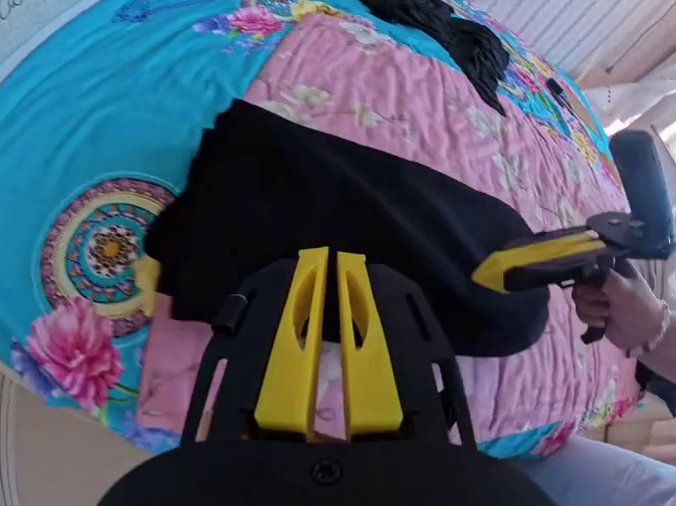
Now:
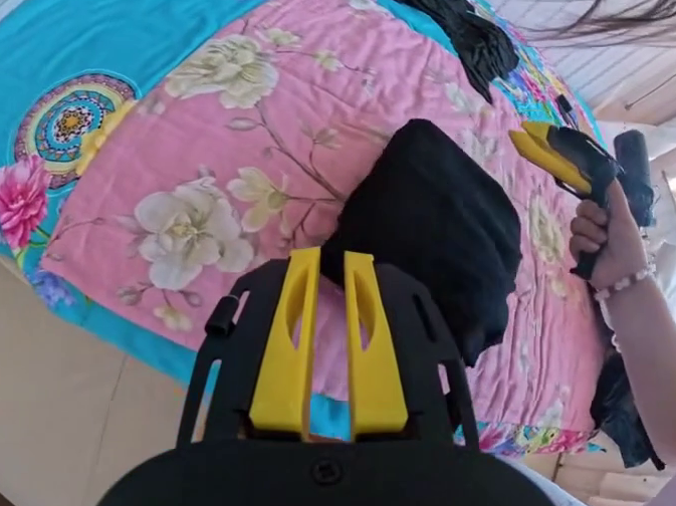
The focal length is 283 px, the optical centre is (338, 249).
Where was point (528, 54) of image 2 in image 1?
[510, 43]
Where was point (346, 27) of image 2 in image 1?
[363, 69]
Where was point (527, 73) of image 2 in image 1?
[517, 66]
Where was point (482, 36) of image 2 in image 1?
[475, 42]
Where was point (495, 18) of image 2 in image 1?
[471, 13]
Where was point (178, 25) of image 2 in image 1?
[193, 99]
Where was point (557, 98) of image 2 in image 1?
[548, 83]
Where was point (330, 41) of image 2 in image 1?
[358, 90]
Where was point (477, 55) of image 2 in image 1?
[478, 64]
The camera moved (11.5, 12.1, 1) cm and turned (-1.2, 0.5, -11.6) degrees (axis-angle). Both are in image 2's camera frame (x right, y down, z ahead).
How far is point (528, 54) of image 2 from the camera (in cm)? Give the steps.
Match in image 1: (510, 43)
Lens distortion: too large to triangulate
Estimated depth ≈ 117.6 cm
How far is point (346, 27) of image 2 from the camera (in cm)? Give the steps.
Match in image 1: (363, 69)
Lens distortion: too large to triangulate
Estimated depth ≈ 53.9 cm
